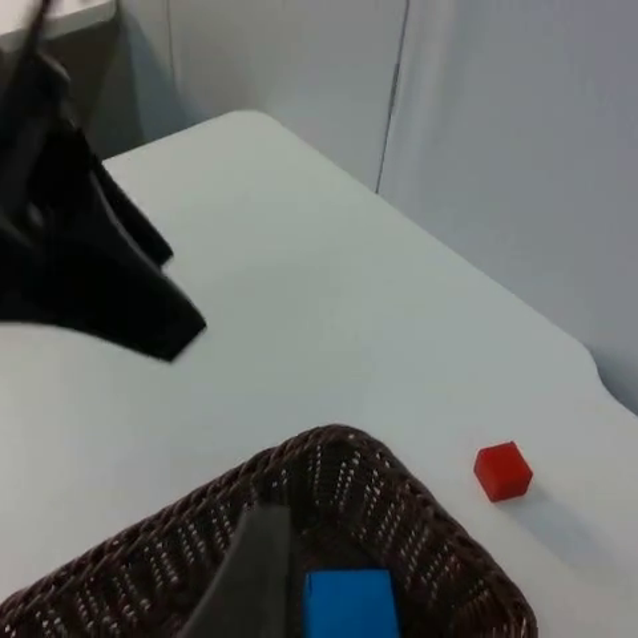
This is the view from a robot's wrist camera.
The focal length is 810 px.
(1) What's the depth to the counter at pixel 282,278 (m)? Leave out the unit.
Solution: 0.746
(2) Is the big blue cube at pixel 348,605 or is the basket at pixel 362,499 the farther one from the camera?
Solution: basket
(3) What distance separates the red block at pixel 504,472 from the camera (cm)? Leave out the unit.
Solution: 57.6
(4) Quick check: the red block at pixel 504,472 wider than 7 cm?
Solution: nope
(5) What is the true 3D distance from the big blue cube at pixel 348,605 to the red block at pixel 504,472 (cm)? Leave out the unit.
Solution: 17.5
